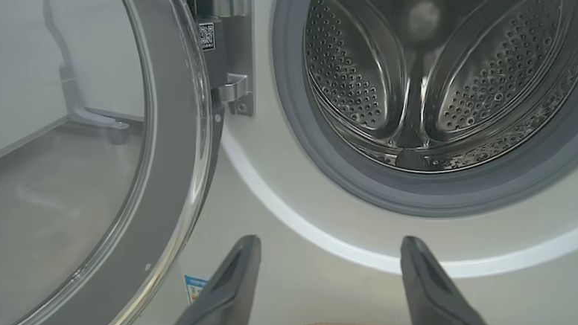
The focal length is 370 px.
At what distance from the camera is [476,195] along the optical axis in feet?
1.19

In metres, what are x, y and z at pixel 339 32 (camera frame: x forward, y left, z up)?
(0.635, -0.086, 0.219)

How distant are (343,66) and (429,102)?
170 mm

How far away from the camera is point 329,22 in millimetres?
631

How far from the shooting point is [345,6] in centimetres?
61.1

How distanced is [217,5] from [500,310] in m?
0.44

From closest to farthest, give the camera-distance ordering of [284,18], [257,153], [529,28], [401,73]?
[284,18] < [257,153] < [529,28] < [401,73]

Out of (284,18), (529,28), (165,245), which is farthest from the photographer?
(529,28)

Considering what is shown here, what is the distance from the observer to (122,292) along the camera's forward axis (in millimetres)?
228

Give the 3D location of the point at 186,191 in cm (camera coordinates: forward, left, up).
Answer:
(23.8, 6.4, -1.9)

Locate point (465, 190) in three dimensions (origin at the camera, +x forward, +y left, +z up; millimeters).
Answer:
(369, -185, -30)

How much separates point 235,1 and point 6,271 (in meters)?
0.25

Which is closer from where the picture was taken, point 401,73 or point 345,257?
point 345,257

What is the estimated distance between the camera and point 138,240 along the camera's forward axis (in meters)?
0.26

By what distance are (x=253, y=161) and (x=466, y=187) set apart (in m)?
0.23

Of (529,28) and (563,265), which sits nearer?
(563,265)

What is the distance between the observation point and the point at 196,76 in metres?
0.22

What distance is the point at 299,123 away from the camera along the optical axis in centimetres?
37.5

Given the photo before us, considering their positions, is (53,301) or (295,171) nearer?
(53,301)

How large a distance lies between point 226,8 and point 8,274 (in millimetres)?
242

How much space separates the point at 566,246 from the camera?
34.7cm

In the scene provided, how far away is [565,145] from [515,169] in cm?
4.9

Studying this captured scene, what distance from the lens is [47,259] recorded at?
0.825 feet
